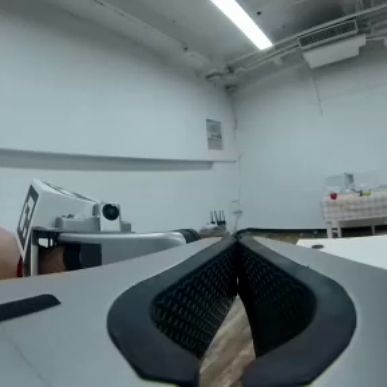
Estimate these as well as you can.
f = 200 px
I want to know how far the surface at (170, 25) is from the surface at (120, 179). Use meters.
~2.05 m
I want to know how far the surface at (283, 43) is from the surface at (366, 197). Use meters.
~2.61 m
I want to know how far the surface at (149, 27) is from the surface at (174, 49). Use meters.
~0.61 m
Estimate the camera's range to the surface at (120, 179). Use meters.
About 2.39 m.
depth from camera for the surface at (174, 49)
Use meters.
Roughly 2.44 m from the viewpoint.
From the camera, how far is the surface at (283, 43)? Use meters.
2.36 m, roughly.
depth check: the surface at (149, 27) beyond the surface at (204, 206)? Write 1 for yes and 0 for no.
0
